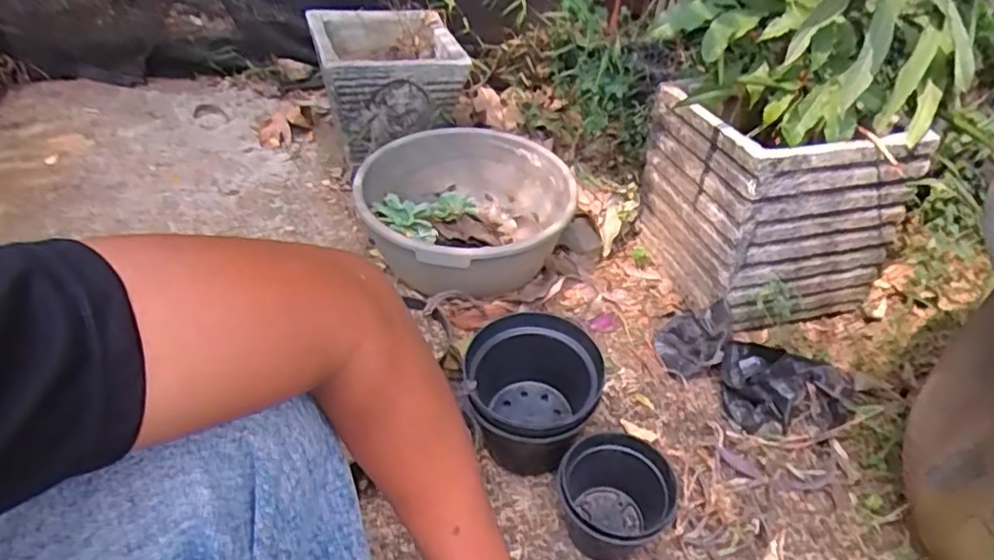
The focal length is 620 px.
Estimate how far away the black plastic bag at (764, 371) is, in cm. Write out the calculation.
Edges: (664, 325), (838, 425)
True span ~ 30.5 cm
Apparent span = sqrt((838 - 664)**2 + (425 - 325)**2) = 201 px
Distance = focal length * true span / apparent span = 620 * 30.5 / 201 = 94.1 cm
